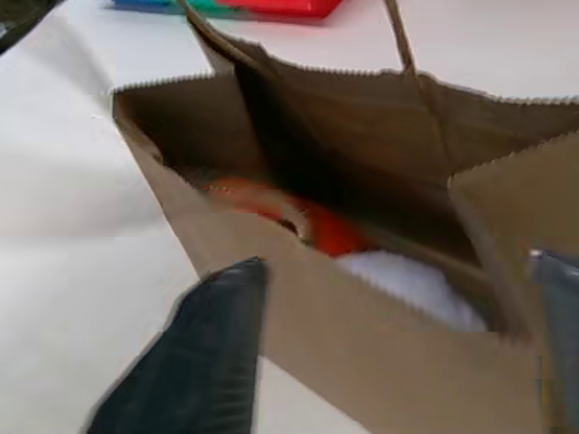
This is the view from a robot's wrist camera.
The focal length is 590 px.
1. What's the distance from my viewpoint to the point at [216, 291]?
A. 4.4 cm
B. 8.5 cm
B
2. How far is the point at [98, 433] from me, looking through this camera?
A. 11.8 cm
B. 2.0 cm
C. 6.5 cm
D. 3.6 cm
C
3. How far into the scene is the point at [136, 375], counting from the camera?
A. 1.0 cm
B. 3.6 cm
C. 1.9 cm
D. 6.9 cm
D
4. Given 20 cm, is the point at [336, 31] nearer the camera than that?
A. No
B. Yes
A
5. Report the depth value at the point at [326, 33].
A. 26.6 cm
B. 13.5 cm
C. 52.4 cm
C
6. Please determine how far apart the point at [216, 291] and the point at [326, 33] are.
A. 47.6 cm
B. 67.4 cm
A
